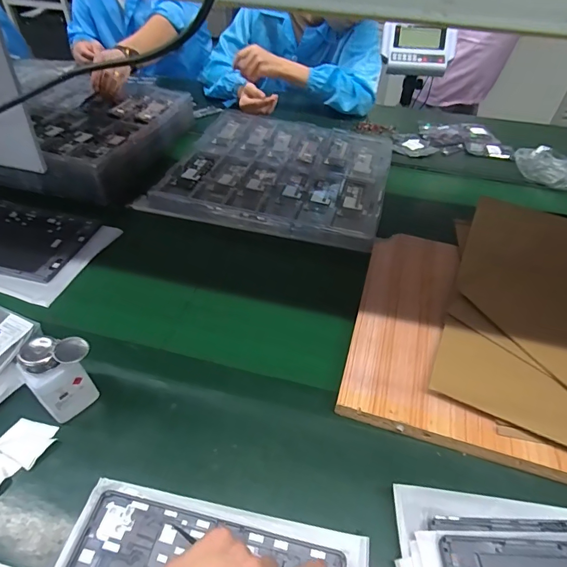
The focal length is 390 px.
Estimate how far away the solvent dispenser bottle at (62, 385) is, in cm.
45.0
